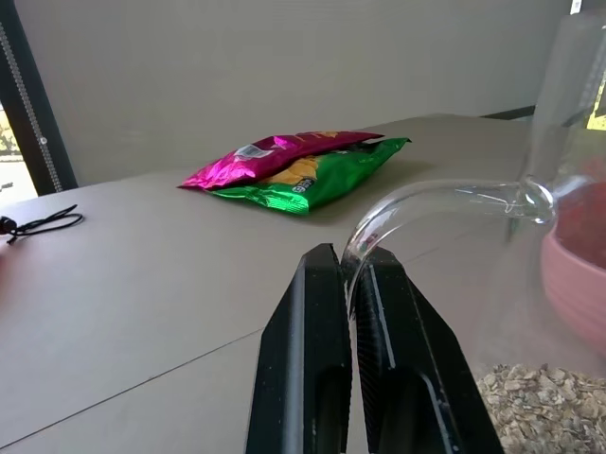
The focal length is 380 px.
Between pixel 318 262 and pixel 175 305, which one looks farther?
pixel 175 305

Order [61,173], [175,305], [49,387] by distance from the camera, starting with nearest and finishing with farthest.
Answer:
1. [49,387]
2. [175,305]
3. [61,173]

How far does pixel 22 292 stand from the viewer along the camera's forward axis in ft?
0.833

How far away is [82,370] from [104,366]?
1.0 cm

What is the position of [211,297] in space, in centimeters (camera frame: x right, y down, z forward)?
(-5.6, 4.3, 22.7)

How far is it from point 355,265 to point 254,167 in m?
0.288

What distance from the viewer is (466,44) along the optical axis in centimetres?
84.3

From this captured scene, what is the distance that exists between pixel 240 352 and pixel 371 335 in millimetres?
128

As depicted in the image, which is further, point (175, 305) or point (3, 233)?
point (3, 233)

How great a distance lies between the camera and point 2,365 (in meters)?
0.188

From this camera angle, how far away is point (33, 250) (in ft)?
1.047

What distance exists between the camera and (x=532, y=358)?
15.1cm

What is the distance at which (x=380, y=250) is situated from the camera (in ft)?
0.285

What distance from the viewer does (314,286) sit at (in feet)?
0.232

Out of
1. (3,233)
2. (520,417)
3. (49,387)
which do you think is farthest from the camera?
(3,233)

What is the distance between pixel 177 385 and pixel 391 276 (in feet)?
0.430

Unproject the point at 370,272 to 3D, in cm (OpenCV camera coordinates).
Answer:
(1.4, 0.9, 7.7)

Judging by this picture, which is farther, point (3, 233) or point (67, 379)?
point (3, 233)

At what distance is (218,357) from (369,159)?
276 mm

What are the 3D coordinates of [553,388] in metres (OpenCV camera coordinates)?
(0.096, 0.062, 0.141)

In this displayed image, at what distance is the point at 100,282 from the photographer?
258 millimetres

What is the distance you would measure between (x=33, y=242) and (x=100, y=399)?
24.1 cm

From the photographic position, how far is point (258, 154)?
0.381 m
